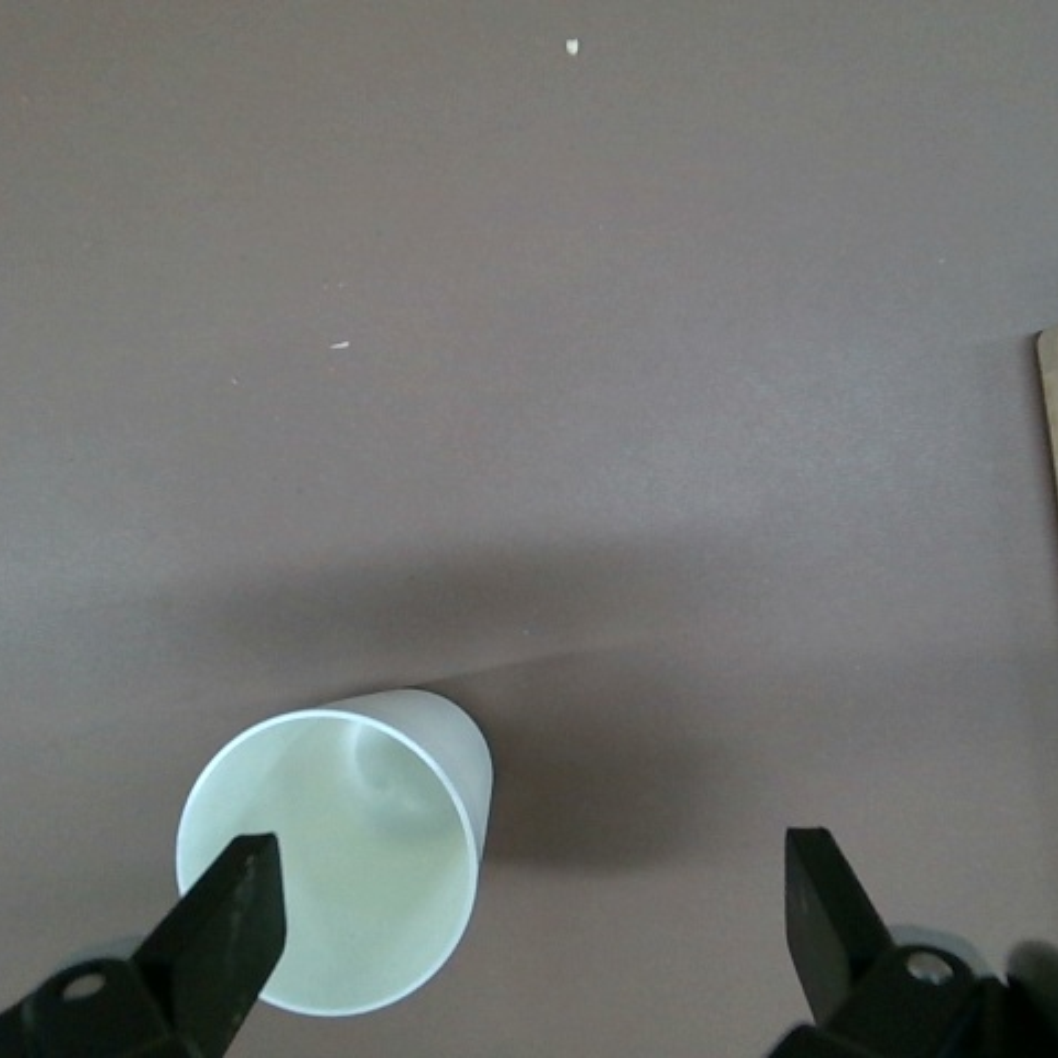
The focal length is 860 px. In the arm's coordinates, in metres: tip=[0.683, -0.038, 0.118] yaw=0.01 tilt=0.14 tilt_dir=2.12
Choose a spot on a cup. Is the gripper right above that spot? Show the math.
Cup: at (344, 849)
Going straight down, the gripper lands at: (580, 715)
Error right in the picture ≈ -0.072 m
Error up in the picture ≈ -0.038 m
Picture right, in the arm's axes = (cos(yaw), sin(yaw)) = (cos(0.01), sin(0.01)) = (1.000, 0.010)
Picture up, in the arm's axes = (-sin(yaw), cos(yaw)) = (-0.010, 1.000)
Move = error right × picture right + error up × picture up = -0.072 × (1.000, 0.010) + (-0.038) × (-0.010, 1.000) = (-0.072, -0.039) m
Target = tip + move = (0.683, -0.038) + (-0.072, -0.039) = (0.611, -0.077) m
Distance to move = √((-0.072)² + (-0.039)²) = 0.082 m
Lined up (within 0.02 m)? 0.082 ≥ 0.02, so no
